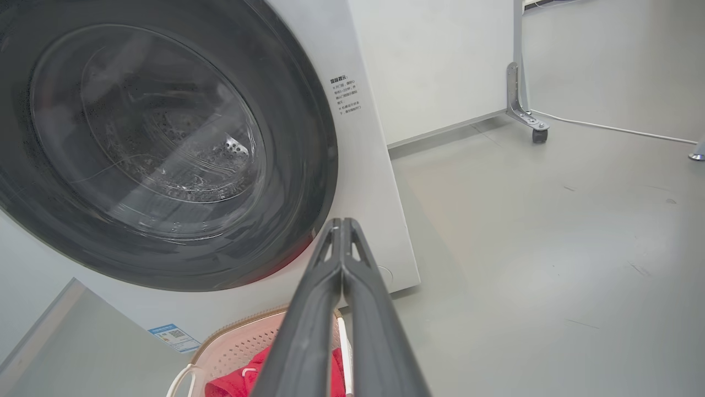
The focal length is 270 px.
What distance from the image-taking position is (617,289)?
49.3 cm

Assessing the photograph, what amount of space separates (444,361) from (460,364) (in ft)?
0.095

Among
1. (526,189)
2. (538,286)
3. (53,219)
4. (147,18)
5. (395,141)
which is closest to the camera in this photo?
(147,18)

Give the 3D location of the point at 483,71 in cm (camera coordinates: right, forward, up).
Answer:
(45.5, 93.3, 51.7)

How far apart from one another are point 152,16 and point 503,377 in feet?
2.299

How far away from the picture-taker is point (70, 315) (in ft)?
3.324

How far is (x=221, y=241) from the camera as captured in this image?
18.27 inches

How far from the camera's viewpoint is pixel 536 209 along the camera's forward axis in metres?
0.713

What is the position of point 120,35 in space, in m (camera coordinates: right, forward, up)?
(-0.271, 0.298, 0.213)

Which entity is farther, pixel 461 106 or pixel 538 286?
pixel 461 106

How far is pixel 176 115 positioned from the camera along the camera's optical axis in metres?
0.390

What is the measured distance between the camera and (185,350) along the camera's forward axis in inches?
25.55

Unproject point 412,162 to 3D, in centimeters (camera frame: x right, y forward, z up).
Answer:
(25.0, 114.1, 23.8)

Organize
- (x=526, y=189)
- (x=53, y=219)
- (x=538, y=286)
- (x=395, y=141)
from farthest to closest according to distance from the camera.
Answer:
(x=395, y=141) → (x=526, y=189) → (x=538, y=286) → (x=53, y=219)

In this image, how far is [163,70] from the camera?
0.346 metres

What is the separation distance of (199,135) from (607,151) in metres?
1.064

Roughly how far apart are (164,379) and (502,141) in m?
1.290

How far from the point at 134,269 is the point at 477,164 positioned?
3.321 feet

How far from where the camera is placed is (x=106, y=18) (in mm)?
277

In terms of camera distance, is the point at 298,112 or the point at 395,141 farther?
the point at 395,141

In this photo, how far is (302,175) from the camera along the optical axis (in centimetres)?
39.1

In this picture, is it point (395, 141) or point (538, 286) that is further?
point (395, 141)

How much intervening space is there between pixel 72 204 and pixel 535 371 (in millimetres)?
784
